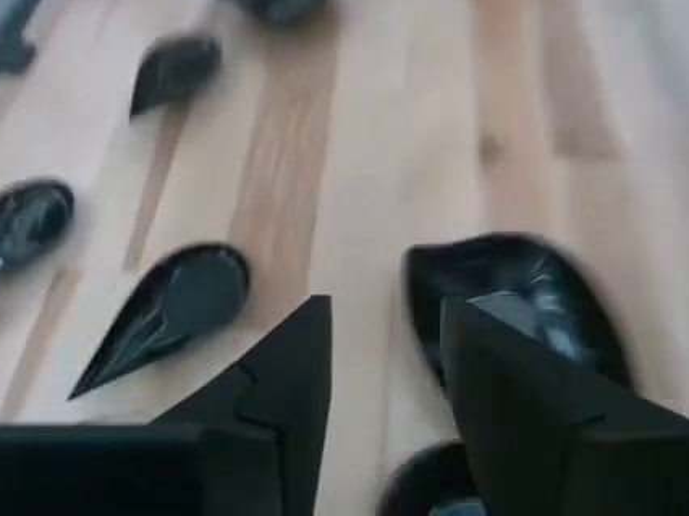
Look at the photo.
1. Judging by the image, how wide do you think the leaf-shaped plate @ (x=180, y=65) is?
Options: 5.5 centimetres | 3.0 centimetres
5.5 centimetres
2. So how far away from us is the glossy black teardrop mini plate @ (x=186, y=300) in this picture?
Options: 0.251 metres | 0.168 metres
0.251 metres
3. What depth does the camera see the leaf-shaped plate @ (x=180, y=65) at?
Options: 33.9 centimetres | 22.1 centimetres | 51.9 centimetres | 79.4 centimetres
33.9 centimetres
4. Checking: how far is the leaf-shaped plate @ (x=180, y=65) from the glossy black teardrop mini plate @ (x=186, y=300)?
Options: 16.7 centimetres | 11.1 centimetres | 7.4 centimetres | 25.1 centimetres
16.7 centimetres
